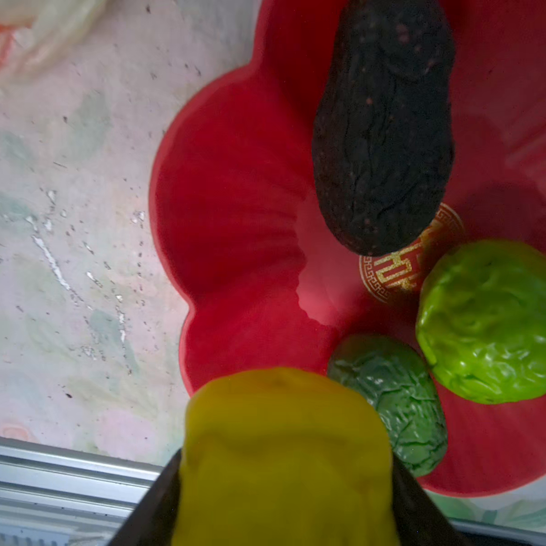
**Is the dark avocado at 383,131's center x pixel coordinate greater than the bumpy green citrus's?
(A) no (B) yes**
A

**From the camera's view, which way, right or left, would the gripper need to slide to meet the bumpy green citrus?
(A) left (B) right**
B

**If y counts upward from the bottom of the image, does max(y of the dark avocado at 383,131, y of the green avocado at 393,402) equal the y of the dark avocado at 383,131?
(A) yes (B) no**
A

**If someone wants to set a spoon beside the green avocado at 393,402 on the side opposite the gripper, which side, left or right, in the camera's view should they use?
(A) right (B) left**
A

